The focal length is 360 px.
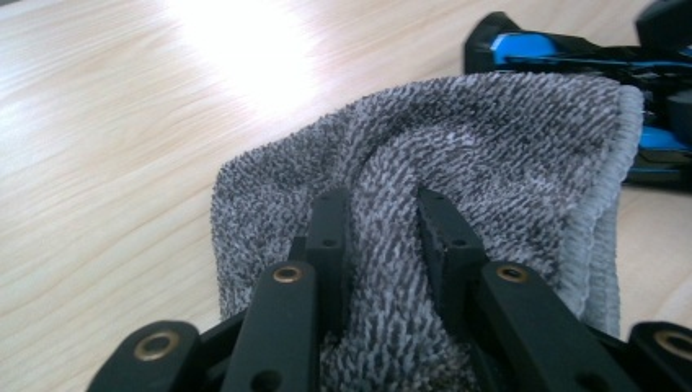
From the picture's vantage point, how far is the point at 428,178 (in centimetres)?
9.3

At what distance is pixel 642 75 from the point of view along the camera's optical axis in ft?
0.437

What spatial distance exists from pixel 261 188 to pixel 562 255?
8.0 cm

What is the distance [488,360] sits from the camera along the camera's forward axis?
6.3cm

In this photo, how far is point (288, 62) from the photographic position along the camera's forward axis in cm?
19.9

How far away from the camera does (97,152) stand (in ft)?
0.547

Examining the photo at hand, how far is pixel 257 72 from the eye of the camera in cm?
19.5

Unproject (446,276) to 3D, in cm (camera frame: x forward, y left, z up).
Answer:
(7.1, -2.0, -1.6)

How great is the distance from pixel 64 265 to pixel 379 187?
0.129 m

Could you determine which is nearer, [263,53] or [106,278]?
[106,278]

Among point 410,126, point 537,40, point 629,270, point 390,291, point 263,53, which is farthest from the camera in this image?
point 263,53

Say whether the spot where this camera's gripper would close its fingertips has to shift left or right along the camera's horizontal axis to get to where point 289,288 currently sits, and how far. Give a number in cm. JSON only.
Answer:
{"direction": "left", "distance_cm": 2.0}

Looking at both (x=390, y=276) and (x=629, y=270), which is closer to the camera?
(x=390, y=276)

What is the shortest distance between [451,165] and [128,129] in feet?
0.524

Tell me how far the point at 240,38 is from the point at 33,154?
12.3cm

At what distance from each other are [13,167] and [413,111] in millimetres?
186

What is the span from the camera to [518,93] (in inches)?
3.64

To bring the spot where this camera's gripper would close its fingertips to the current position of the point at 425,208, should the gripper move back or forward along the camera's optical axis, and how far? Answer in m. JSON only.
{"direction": "back", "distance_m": 0.030}

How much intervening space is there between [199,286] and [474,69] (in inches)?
5.63

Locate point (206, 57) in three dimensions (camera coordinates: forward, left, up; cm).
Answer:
(20.3, 8.1, 8.0)

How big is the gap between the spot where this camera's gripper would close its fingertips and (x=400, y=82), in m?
0.101

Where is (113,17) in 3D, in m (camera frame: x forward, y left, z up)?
(0.231, 0.153, 0.118)

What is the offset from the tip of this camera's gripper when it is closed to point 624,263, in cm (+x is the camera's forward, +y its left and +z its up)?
(1.6, -9.3, -1.7)

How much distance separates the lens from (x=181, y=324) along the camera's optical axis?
0.199 feet

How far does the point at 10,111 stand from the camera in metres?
0.184

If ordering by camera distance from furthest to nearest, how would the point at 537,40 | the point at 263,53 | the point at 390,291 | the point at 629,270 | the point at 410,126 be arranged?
the point at 263,53
the point at 537,40
the point at 629,270
the point at 410,126
the point at 390,291
